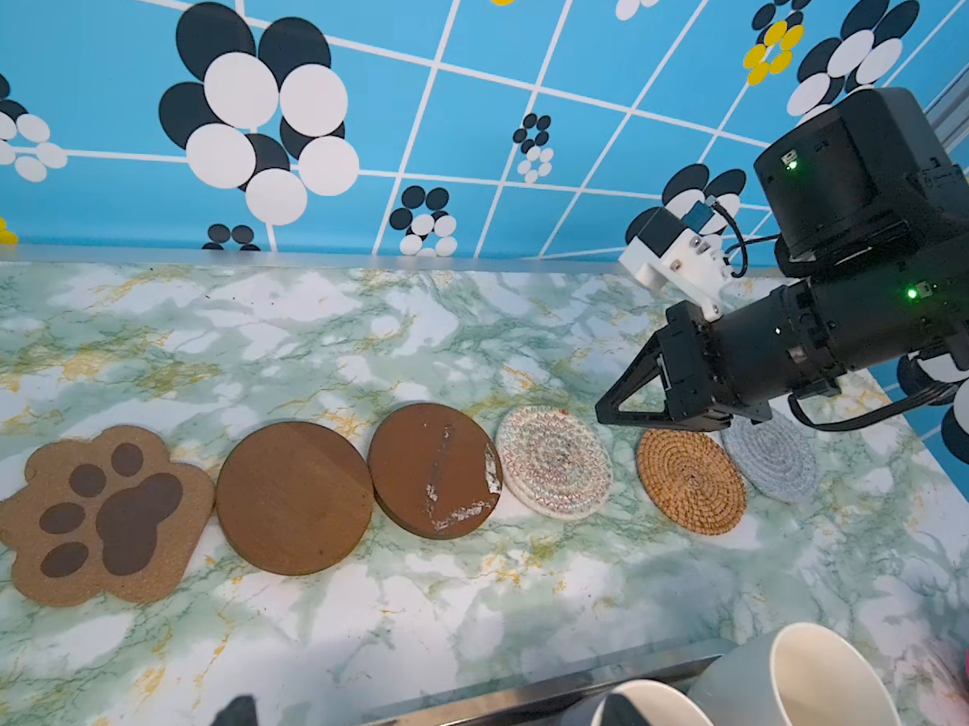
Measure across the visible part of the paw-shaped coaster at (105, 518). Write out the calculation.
True size ≈ 10.3 cm
Edge pixels: (99, 434), (104, 590)
Size in the image = √((104 - 99)² + (590 - 434)²) = 156 px
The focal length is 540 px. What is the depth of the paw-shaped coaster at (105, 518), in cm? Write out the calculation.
Depth = focal length × true size / size in the image = 540 × 10.3 / 156 = 35.7 cm
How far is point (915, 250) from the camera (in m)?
0.264
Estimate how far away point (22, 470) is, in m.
0.357
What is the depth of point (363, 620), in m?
0.362
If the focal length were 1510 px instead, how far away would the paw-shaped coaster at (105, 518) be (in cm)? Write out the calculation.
Depth = focal length × true size / size in the image = 1510 × 10.3 / 156 = 99.7 cm
